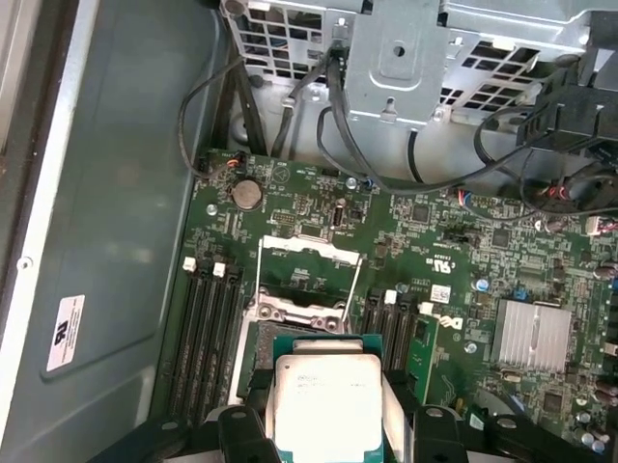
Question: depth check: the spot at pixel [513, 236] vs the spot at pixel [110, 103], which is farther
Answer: spot at pixel [513, 236]

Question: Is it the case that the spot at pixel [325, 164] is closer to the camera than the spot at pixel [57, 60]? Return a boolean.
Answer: False

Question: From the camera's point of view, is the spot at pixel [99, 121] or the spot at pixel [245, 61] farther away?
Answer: spot at pixel [245, 61]

